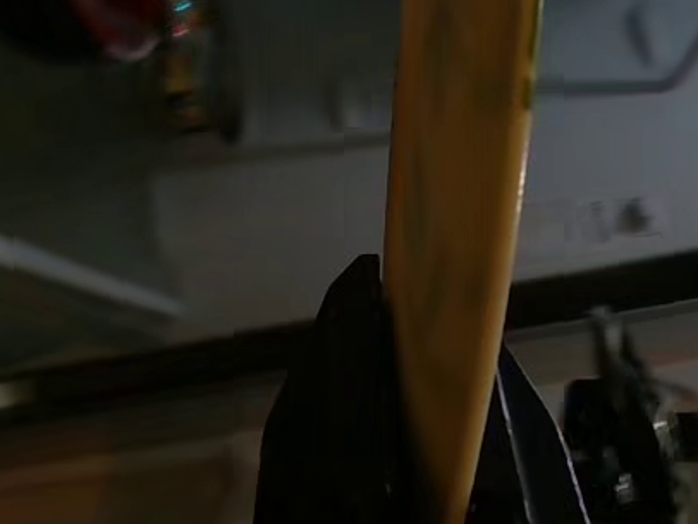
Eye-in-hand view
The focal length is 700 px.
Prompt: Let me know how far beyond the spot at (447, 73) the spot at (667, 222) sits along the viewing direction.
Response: Depth-wise, the spot at (667, 222) exceeds the spot at (447, 73) by 16.8 inches.

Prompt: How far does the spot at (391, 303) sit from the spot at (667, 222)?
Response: The straight-line distance between the spot at (667, 222) and the spot at (391, 303) is 18.3 inches.

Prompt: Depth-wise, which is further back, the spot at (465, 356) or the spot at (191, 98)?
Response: Comparing the spot at (465, 356) with the spot at (191, 98), the object at greater depth is the spot at (191, 98).

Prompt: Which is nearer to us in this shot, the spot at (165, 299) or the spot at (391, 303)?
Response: Of the spot at (165, 299) and the spot at (391, 303), the shallower in depth is the spot at (391, 303).

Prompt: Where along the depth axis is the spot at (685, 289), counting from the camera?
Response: The estimated depth of the spot at (685, 289) from the camera is 19.1 inches.

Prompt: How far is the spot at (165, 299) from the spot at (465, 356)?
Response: The spot at (165, 299) and the spot at (465, 356) are 18.7 inches apart.

